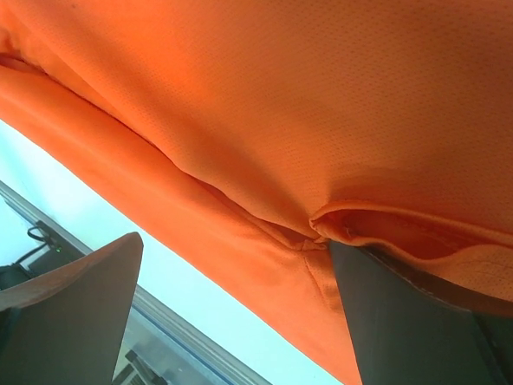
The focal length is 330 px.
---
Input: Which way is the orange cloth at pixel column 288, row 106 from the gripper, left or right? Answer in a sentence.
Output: Pretty sure it's right.
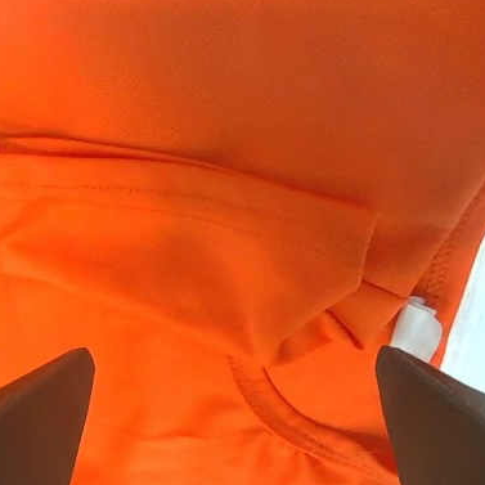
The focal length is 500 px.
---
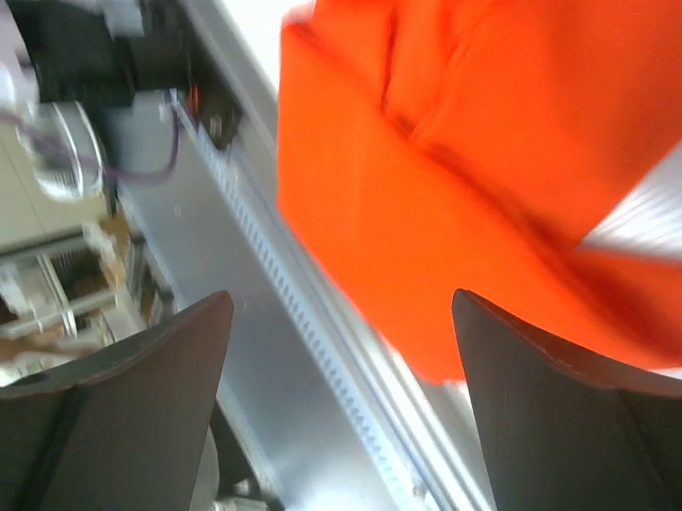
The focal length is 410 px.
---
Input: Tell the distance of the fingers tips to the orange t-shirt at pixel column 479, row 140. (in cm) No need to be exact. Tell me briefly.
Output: approx 12 centimeters
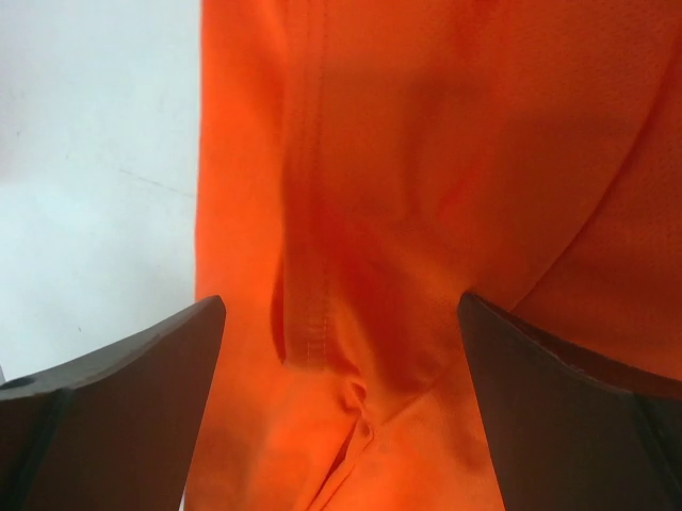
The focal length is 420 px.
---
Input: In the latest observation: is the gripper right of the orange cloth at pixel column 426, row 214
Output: No.
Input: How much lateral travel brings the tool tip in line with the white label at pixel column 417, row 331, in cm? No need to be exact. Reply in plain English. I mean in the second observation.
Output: Roughly 7 centimeters right for the white label at pixel column 417, row 331.
